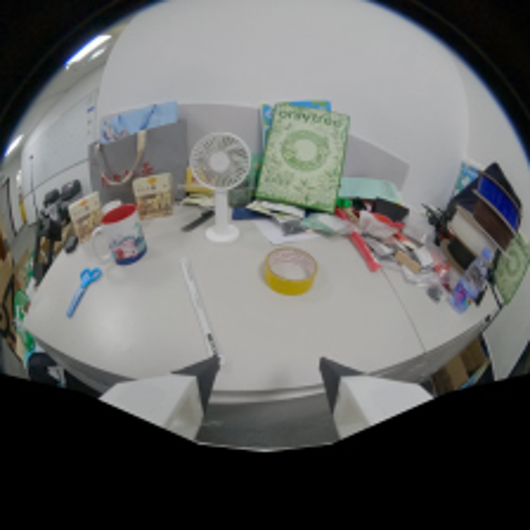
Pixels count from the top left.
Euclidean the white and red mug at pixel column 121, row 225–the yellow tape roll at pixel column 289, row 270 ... 12.1 inches
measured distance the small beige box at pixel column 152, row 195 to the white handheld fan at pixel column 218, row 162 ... 9.2 inches
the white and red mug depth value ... 11.3 inches
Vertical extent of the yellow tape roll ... 1.2 inches
